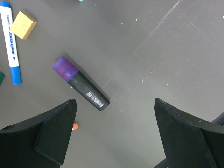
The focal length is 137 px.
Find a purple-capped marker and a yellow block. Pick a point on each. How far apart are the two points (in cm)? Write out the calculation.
Purple-capped marker: pixel (81, 84), depth ≈ 21.3 cm
Yellow block: pixel (24, 24), depth ≈ 19.4 cm
Difference across the image ≈ 11.5 cm
Depth difference = 21.3 - 19.4 = 1.9 cm
Total distance = sqrt(difference across the image^2 + depth difference^2) = sqrt(11.5^2 + 1.9^2) = 11.7 cm
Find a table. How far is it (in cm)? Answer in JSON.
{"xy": [175, 52], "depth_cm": 20.6}
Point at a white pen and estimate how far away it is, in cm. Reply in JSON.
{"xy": [10, 42], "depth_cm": 20.6}
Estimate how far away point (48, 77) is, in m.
0.228
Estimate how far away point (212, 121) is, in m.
0.239
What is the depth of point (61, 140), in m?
0.109
